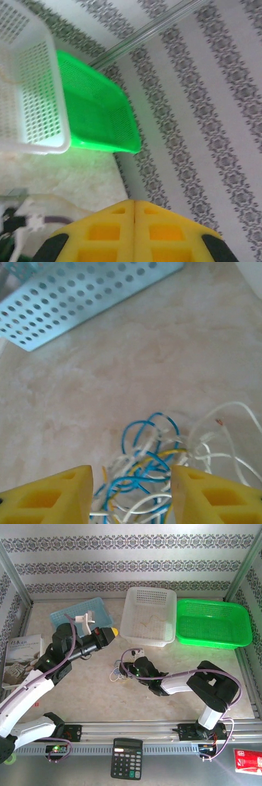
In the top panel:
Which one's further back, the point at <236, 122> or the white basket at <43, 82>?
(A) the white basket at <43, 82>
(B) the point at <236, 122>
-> (B) the point at <236, 122>
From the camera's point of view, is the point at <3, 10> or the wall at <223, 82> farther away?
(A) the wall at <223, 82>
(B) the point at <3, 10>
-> (A) the wall at <223, 82>
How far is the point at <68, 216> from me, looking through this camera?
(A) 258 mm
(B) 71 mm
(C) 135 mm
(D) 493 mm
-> (D) 493 mm
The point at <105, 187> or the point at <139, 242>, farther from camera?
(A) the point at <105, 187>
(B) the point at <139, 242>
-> (A) the point at <105, 187>
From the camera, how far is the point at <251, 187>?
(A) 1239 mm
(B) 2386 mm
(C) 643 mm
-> (C) 643 mm
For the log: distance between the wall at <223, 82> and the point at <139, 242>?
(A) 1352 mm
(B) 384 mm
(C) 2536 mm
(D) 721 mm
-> (D) 721 mm
